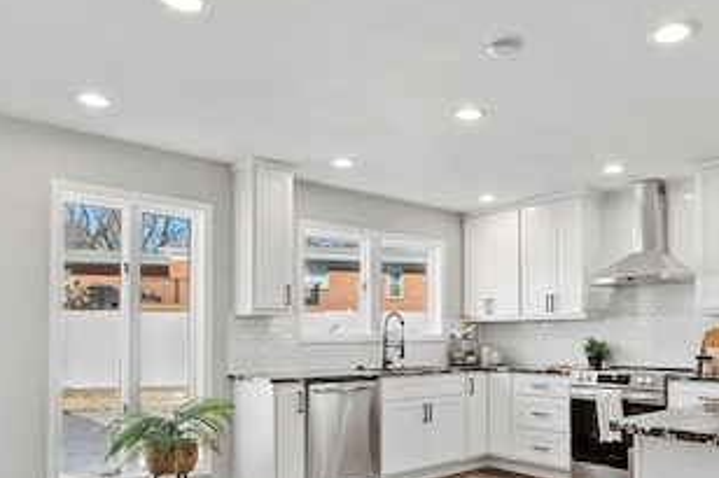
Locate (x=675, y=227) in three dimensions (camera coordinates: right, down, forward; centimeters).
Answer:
(262, -10, 486)

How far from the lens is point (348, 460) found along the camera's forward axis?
4390 mm

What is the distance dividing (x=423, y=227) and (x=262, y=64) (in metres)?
3.20

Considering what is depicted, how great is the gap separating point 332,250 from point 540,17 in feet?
10.9

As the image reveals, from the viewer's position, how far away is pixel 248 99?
3.61m

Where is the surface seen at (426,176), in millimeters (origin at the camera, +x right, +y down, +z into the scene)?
(563, -468, 5034)

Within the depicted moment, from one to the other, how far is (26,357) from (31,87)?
1508mm

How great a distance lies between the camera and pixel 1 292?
3.92 meters

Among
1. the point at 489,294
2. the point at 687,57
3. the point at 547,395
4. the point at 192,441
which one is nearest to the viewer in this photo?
the point at 687,57

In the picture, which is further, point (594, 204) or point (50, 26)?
point (594, 204)

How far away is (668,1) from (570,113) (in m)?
1.21

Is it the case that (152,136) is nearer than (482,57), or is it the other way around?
(482,57)

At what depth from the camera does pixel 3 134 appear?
407cm

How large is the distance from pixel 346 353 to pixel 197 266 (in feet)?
4.83

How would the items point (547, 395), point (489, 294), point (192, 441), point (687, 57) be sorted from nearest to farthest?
1. point (687, 57)
2. point (192, 441)
3. point (547, 395)
4. point (489, 294)

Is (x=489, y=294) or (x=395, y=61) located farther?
(x=489, y=294)

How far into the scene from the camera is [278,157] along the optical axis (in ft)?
15.3

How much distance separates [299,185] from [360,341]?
1416 mm

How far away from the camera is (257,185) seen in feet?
15.3

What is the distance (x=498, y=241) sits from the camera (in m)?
5.98

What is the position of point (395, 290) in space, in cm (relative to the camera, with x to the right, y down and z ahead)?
(38, 51, 593)

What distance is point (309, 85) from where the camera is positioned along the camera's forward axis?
3381mm

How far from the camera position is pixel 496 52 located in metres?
2.88
